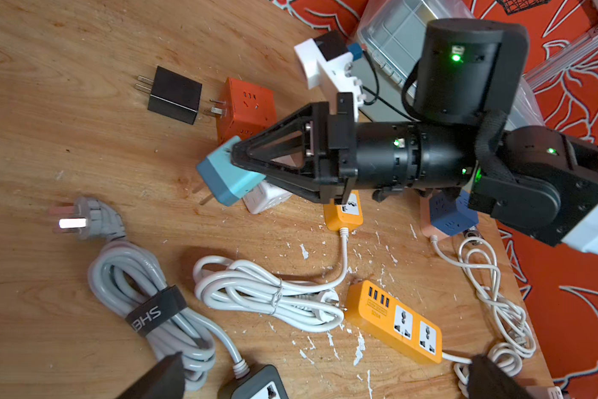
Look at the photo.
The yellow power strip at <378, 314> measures 5.7 cm across.
